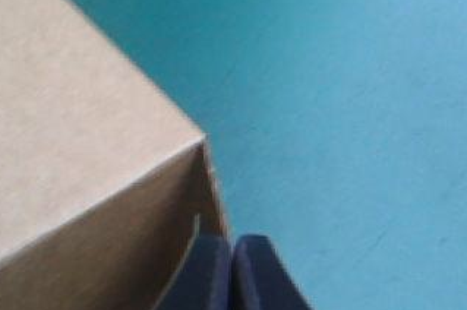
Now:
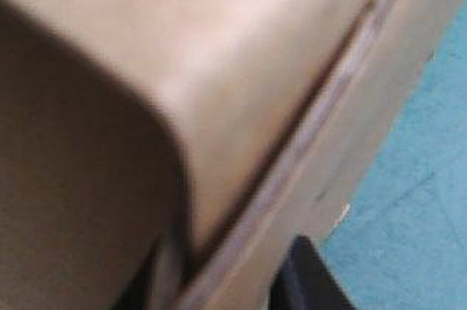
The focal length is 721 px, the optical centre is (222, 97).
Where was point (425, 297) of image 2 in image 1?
[242, 125]
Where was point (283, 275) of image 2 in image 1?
on the gripper
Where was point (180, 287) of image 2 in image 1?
on the gripper
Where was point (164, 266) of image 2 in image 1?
on the gripper
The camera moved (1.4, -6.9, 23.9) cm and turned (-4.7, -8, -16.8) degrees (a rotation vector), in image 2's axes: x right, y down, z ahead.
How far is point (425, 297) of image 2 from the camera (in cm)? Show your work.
Same point in image 1: (242, 125)
Lens distortion: small
With the camera's turn undone = (242, 125) rotated by (4.7, 8, 16.8) degrees = (342, 86)
Disparity in y = 86 - 297 = -211 px
Pixels from centre = 86 - 97 = -11 px
Depth = (focal length · move down - pixels from centre · move ahead) / disparity = (721 · (-6.9) - (-11) · 23.9) / (-211) = (-4974.9 - (-262.9)) / (-211) = -4712 / (-211) = 22.3 cm
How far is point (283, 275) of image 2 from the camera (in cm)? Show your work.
Same point in image 1: it moves with the camera, so can't triangulate
Estimated depth ≈ 10.3 cm
